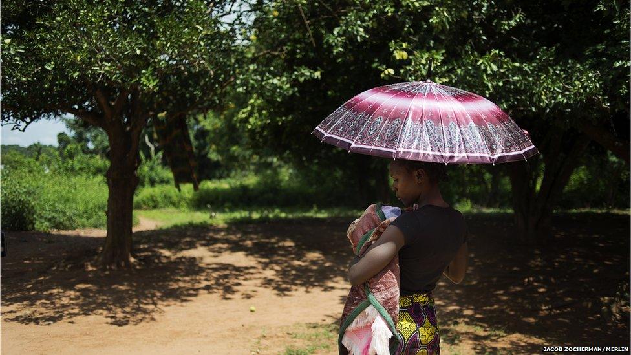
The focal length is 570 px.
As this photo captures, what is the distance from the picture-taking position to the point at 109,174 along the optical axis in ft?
29.5

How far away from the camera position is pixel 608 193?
1905cm

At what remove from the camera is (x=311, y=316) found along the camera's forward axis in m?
7.61

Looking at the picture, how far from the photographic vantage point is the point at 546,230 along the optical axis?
37.0ft

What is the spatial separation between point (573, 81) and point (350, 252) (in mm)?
6464

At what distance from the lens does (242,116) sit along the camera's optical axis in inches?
525

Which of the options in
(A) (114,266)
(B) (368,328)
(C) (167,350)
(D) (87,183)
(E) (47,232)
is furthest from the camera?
(D) (87,183)

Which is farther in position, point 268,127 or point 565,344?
point 268,127

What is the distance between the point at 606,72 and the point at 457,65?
171 cm

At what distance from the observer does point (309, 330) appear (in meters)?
6.90

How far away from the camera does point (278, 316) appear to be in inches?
298

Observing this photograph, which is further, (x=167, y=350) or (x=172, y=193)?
(x=172, y=193)

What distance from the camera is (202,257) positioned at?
1064 centimetres

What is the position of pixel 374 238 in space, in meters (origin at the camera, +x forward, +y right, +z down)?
(2.55, 0.26, 0.27)

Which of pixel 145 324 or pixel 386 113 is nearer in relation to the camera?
pixel 386 113

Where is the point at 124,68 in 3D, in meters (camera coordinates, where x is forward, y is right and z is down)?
(6.87, -2.32, -1.32)

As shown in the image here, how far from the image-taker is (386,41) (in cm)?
858

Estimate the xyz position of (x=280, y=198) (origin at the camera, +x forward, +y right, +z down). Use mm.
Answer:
(22297, -1388, 840)

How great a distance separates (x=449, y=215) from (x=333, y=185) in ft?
64.8

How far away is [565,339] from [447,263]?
14.7 feet

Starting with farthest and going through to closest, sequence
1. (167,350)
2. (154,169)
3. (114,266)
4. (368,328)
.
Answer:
1. (154,169)
2. (114,266)
3. (167,350)
4. (368,328)

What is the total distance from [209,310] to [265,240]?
184 inches

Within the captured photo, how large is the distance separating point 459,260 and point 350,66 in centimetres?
715
